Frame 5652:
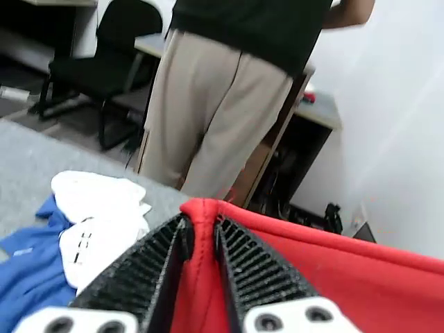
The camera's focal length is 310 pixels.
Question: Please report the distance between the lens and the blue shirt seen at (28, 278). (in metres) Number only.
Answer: 0.42

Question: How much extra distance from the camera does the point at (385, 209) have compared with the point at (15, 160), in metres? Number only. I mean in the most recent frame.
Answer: 0.70

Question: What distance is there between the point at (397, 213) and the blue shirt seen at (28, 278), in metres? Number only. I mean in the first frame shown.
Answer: 1.26

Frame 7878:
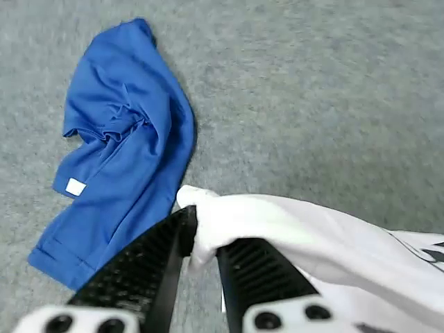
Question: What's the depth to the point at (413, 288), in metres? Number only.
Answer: 0.14

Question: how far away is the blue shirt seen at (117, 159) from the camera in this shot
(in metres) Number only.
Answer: 0.36

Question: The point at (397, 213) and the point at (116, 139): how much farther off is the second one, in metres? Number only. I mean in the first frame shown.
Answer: 0.74

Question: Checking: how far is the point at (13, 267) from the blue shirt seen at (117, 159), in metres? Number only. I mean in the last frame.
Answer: 0.18

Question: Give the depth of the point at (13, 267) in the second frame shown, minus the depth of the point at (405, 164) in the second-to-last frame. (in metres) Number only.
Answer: -0.91

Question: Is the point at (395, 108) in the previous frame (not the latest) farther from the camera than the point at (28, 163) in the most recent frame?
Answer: yep

